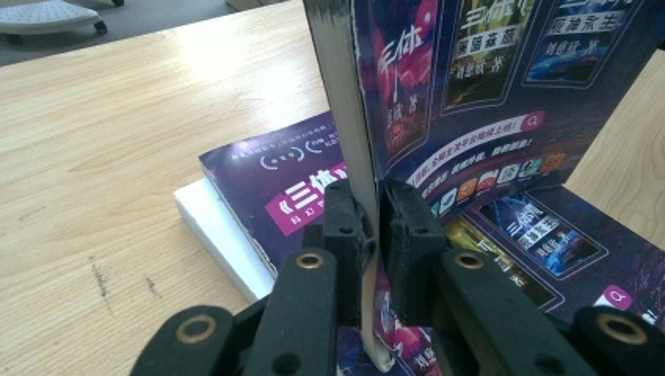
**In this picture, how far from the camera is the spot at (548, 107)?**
0.173 m

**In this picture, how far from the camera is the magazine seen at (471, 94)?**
0.140 m

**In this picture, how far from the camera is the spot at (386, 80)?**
0.083 m

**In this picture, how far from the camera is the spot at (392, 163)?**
0.111 m

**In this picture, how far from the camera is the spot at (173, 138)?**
0.266 m

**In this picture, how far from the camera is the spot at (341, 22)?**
0.065 m

